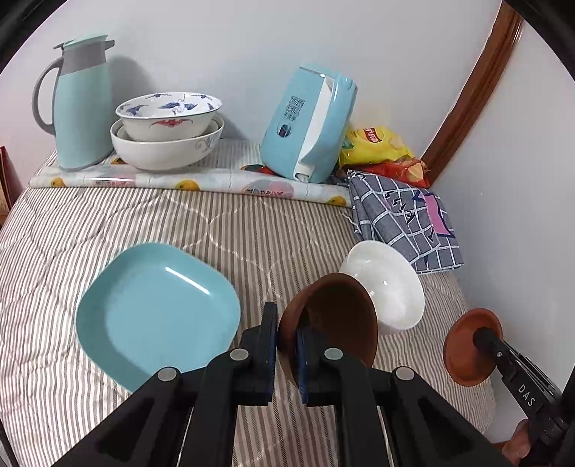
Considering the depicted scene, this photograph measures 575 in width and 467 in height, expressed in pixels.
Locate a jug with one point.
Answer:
(82,109)

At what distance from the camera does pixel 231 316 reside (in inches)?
7.74

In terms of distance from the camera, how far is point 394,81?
1.357 ft

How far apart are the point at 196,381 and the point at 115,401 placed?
175 mm

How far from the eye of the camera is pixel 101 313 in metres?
0.158

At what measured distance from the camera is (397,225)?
0.323m

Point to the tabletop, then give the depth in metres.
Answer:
(99, 222), 0.238 metres

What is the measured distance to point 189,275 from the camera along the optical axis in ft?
0.712

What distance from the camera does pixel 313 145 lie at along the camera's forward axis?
1.013 feet

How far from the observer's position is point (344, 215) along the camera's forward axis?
0.399m

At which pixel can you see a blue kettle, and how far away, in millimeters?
[310, 127], 331 millimeters

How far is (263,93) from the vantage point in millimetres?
409

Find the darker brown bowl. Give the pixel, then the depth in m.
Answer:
(335, 320), 0.126 m

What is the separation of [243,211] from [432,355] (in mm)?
359

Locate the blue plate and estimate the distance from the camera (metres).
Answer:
(155, 313), 0.187 metres

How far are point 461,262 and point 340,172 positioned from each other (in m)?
0.321

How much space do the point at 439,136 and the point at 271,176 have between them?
0.526 meters

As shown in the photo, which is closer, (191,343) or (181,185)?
(191,343)

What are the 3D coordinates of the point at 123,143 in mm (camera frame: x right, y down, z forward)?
(-220, -127, 241)

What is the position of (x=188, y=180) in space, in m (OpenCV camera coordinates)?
(-0.142, -0.078, 0.308)
